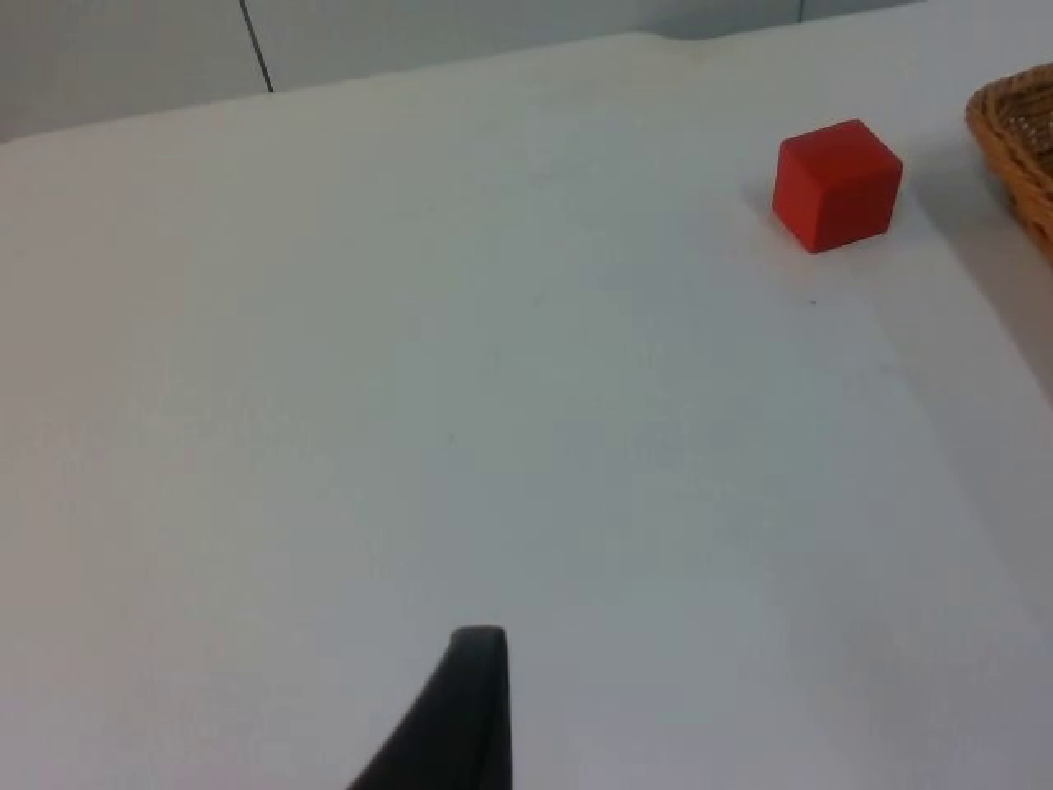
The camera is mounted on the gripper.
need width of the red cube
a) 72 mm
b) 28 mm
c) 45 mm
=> a
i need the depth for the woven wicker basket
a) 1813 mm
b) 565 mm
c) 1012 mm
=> b
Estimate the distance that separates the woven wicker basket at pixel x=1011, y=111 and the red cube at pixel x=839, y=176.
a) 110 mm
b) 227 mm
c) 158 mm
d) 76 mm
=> a
